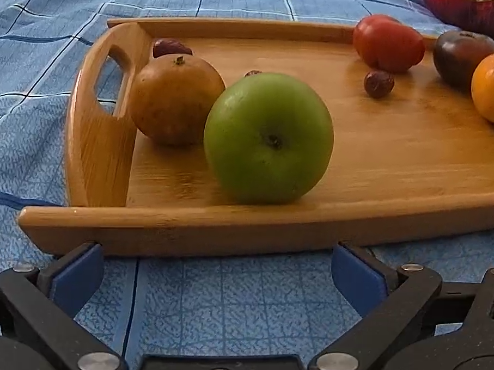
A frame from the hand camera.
Is a gripper opening of 1 inch wide enough to fit around the green apple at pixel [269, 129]? Write 1 for yes and 0 for no.
Answer: 0
Horizontal position check: is the wooden tray at pixel [417, 166] right or left of the green apple in the image?
Answer: Right.
